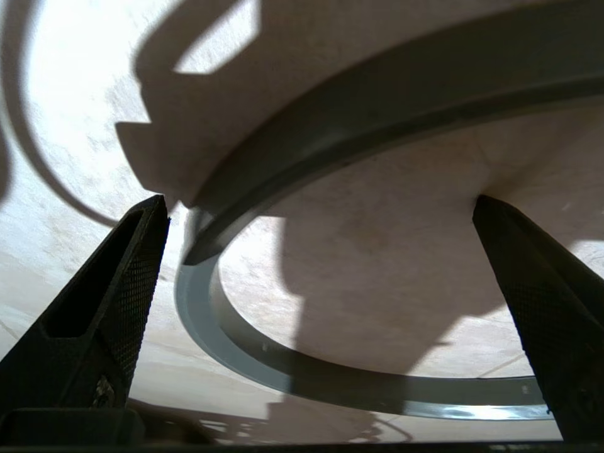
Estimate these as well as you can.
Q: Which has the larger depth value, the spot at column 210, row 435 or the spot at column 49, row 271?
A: The farther one is the spot at column 210, row 435.
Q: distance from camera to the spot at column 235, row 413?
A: I'd estimate 0.399 meters.
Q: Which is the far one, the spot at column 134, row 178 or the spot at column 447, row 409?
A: The spot at column 447, row 409 is further.
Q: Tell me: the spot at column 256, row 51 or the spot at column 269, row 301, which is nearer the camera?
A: It looks like the spot at column 256, row 51 is nearer.
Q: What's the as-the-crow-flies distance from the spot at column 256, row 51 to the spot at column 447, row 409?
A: It comes to 0.238 meters.
